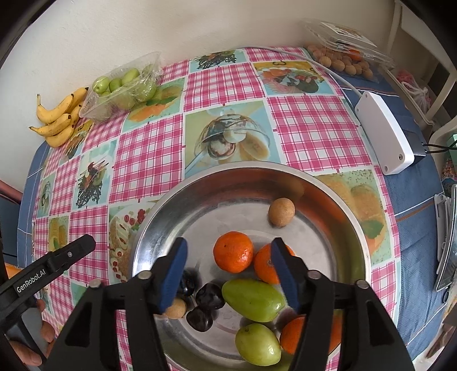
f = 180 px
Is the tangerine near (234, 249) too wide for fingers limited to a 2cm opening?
yes
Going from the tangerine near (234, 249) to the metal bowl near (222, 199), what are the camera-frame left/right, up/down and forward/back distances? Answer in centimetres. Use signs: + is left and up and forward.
1.0, 4.1, 4.0
